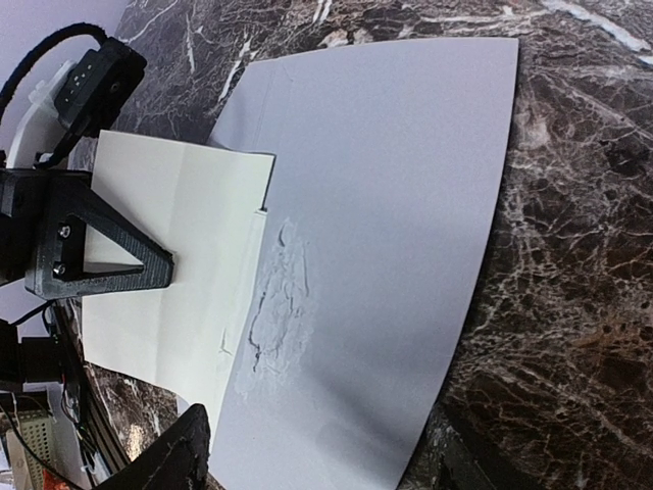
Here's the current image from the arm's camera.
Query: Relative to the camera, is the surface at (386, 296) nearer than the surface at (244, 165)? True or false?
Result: true
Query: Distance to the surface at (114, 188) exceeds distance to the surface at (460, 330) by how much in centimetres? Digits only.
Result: 6.4
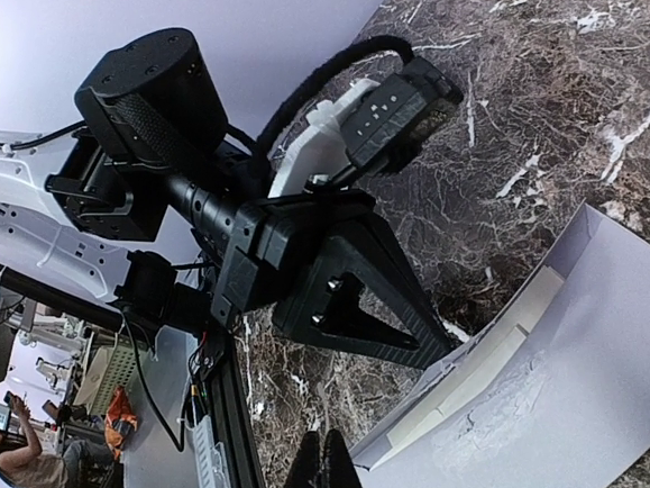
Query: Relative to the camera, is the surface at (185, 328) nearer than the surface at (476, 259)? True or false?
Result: false
